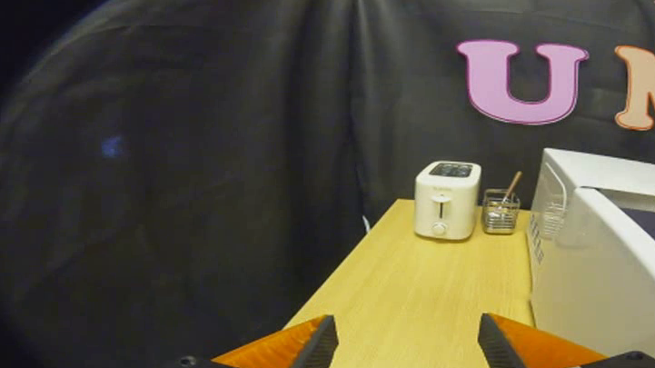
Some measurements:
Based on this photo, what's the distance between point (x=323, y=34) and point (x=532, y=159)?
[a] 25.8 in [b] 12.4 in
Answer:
a
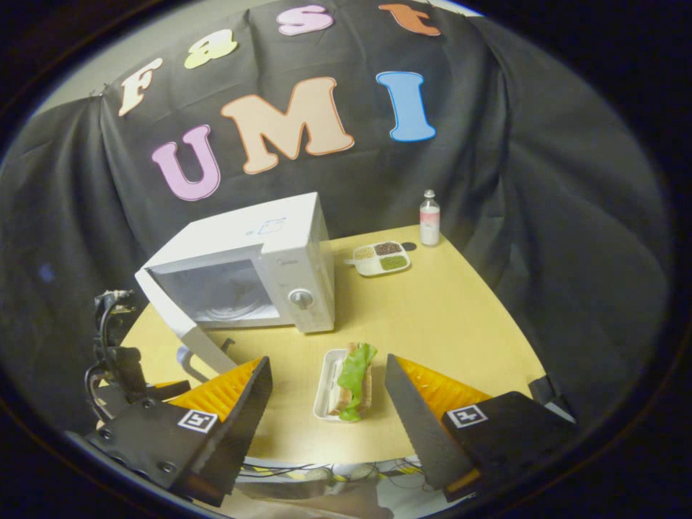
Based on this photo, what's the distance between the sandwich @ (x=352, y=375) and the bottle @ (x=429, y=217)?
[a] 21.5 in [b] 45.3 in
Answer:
a
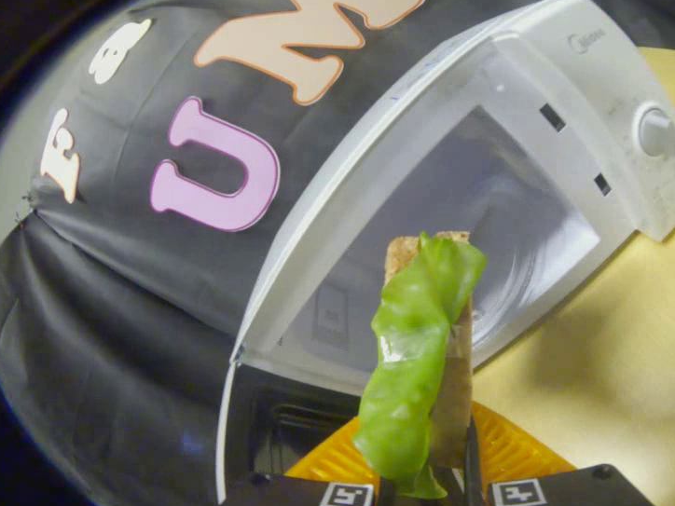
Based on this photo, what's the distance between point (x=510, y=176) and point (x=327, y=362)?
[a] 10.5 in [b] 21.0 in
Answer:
a
